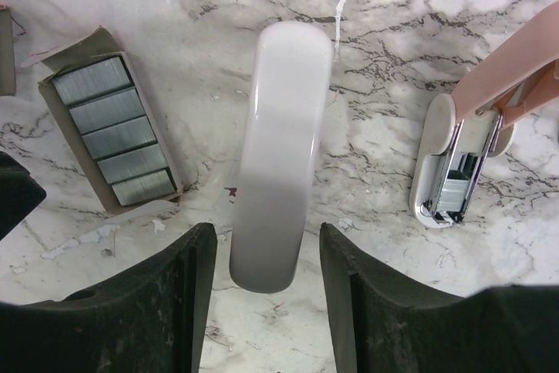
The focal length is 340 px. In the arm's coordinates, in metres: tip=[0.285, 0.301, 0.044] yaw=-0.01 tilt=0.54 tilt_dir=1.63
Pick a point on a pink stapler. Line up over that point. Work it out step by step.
Pink stapler: pixel (549, 60)
Spot straight below the gripper: (266, 230)
Offset right in the image: about 0.078 m
Offset up in the image: about 0.069 m
Image right, in the arm's axes = (cos(yaw), sin(yaw)) = (cos(-0.01), sin(-0.01)) = (1.000, -0.010)
Image up, in the arm's axes = (-sin(yaw), cos(yaw)) = (0.010, 1.000)
Move = offset right * image right + offset up * image up = 0.078 * (1.000, -0.010) + 0.069 * (0.010, 1.000) = (0.079, 0.068) m
Goal = tip + move = (0.285, 0.301) + (0.079, 0.068) = (0.364, 0.369) m
Distance to move = sqrt(0.079^2 + 0.068^2) = 0.104 m
Lined up before moving (within 0.02 m)? 0.104 >= 0.02, so no
